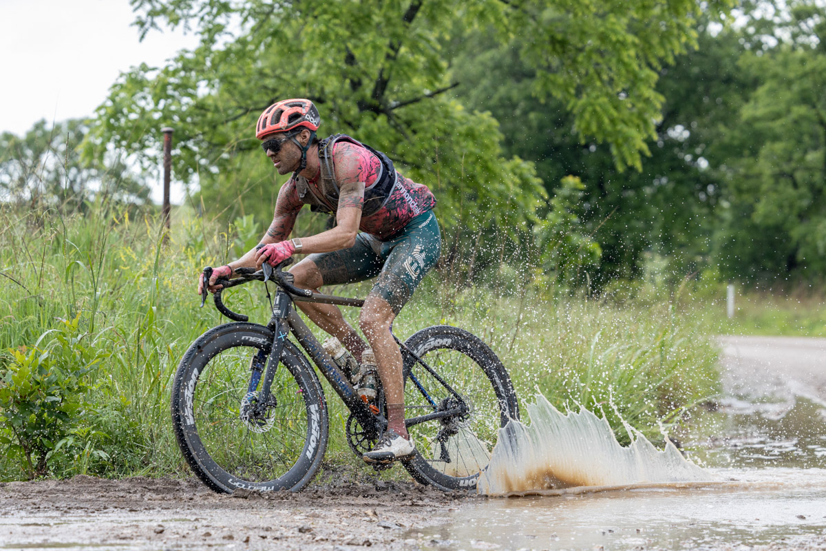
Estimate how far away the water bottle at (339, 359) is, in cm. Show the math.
Endpoints: (325, 340), (357, 380)
Actual size ≈ 28.8 cm
Size in the image = √((357 − 325)² + (380 − 340)²) = 51 px
Focal length ≈ 1710 px
Distance = focal length × actual size / size in the image = 1710 × 28.8 / 51 = 965.6 cm
